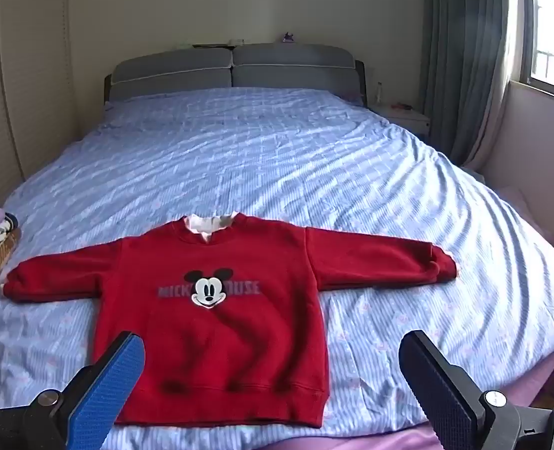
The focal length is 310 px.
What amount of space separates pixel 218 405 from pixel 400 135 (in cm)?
136.5

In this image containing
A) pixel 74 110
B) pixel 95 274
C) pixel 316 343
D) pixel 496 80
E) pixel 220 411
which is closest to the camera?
pixel 220 411

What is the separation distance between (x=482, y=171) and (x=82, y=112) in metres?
3.116

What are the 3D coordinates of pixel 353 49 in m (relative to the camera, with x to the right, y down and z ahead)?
(0.619, -1.421, 2.135)

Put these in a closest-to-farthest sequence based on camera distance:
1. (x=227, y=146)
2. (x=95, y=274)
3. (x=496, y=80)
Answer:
(x=95, y=274) → (x=227, y=146) → (x=496, y=80)

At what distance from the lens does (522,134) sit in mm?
1280

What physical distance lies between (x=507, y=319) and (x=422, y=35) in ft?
8.336

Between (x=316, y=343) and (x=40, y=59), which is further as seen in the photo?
(x=40, y=59)

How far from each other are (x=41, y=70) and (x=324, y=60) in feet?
6.784

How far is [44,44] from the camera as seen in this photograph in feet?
4.813

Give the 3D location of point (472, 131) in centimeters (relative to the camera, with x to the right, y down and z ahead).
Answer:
(125.6, -62.0, 163.0)

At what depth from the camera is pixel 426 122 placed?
85.36 inches

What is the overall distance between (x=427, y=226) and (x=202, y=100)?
143.6 cm

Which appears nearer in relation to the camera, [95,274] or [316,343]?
[316,343]

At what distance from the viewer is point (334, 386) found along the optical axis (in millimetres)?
368

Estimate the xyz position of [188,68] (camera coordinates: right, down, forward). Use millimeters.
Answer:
(-608, -1097, 1888)

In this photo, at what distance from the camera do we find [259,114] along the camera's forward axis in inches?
58.75

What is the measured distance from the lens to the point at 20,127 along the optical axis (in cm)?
138.5

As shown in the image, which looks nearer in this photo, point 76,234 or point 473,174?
point 76,234

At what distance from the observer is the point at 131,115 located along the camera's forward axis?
1.581m

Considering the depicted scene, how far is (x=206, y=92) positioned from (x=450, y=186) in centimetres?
151.2

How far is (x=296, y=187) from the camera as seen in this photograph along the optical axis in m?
0.786

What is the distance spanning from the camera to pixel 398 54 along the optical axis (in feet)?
7.048
